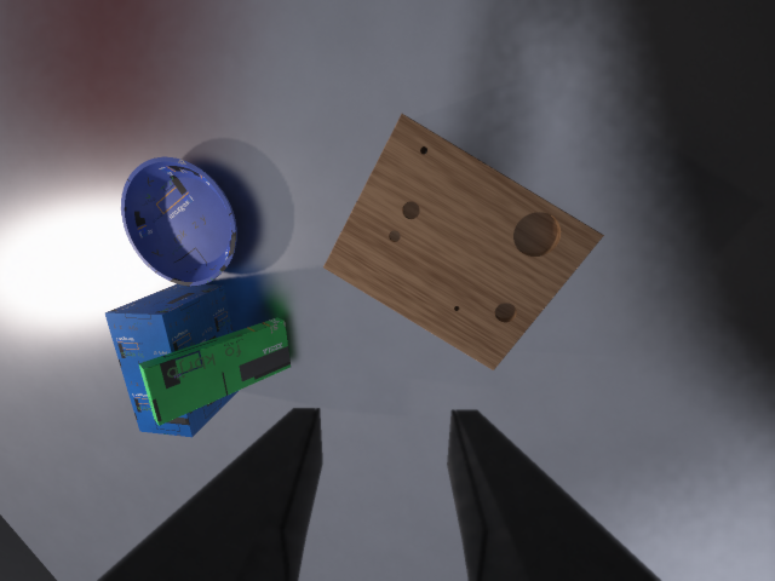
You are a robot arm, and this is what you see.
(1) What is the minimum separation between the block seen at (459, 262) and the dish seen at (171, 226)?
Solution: 8.5 cm
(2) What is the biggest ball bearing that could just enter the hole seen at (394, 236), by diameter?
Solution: 0.9 cm
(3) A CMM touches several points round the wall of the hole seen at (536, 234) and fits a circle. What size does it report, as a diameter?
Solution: 3.1 cm
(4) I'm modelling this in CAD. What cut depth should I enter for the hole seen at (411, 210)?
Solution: 0.6 cm
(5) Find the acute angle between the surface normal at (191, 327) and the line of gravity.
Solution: 90 deg
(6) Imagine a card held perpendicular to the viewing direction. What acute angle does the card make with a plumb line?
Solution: 69 deg
